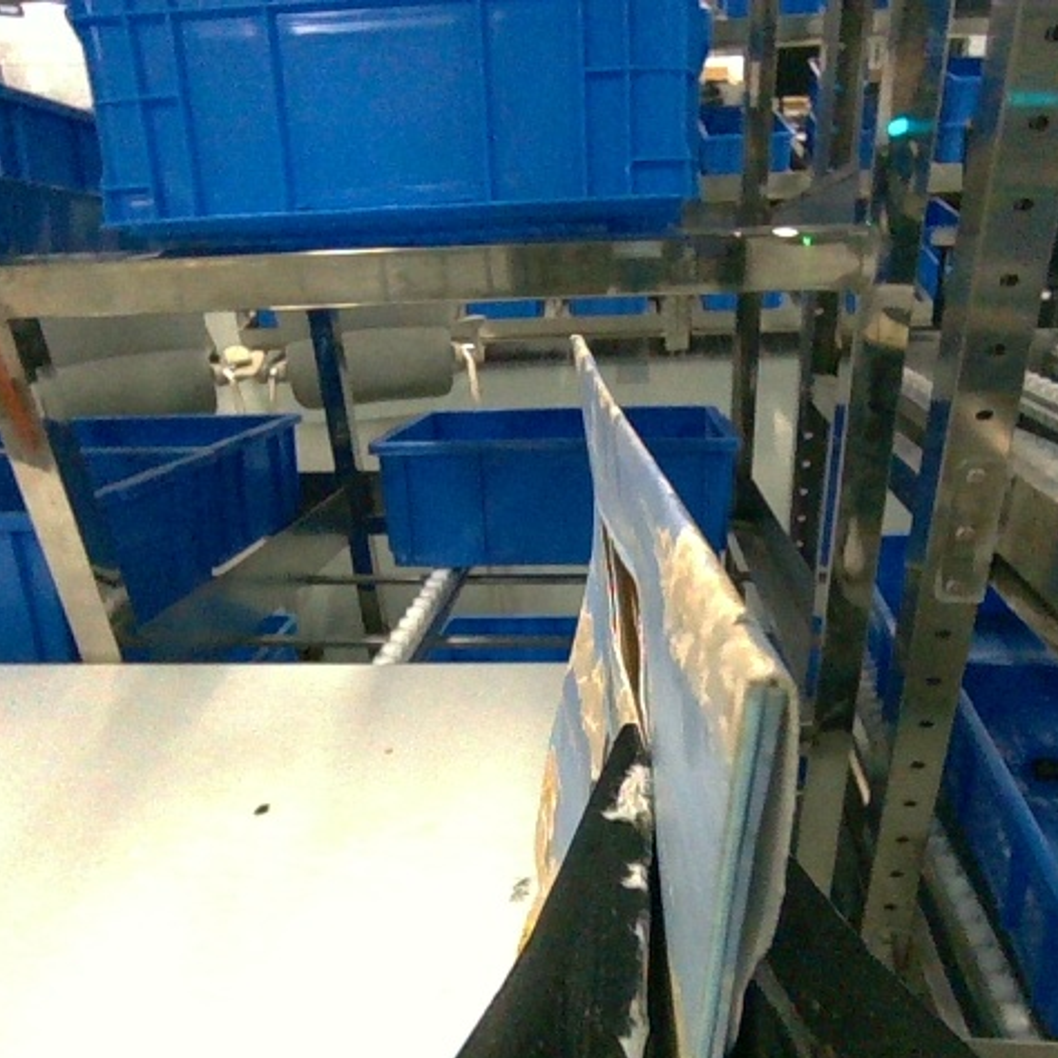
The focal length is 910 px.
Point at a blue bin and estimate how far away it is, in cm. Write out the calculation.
Pixel: (487, 121)
Opposite edges: (99, 123), (695, 123)
Size in pixels = 695 - 99 = 596 px
True size ≈ 39.9 cm
Depth = focal length × true size / size in pixels = 910 × 39.9 / 596 = 60.9 cm
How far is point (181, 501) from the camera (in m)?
1.097
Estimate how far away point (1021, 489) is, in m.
0.678
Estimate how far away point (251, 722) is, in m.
0.723
